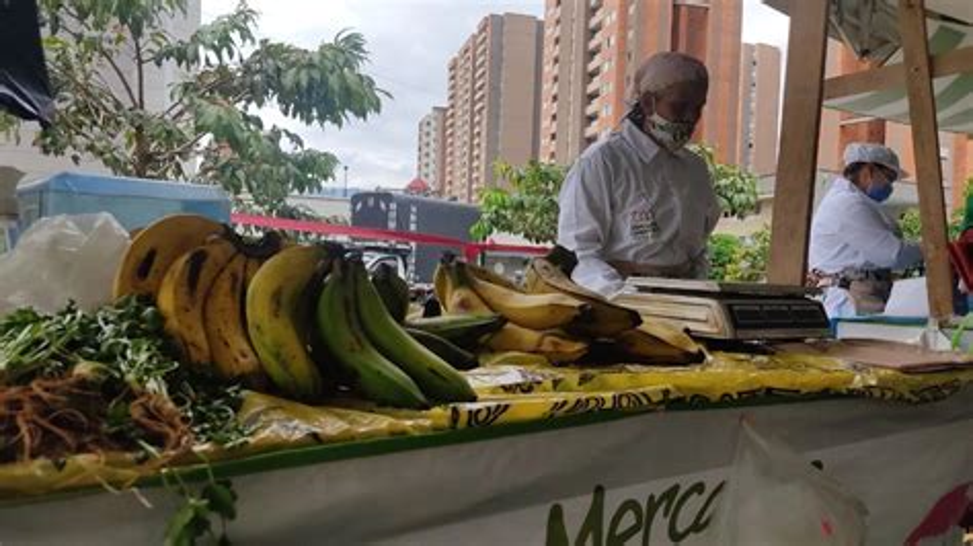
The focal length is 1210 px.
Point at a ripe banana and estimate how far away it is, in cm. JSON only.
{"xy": [286, 319], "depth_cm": 142.9}
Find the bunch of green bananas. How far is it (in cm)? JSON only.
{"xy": [339, 335], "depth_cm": 146.2}
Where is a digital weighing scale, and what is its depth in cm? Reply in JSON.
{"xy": [729, 308], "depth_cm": 209.2}
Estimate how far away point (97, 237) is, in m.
1.602
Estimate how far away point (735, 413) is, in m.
1.853
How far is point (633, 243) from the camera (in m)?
3.077
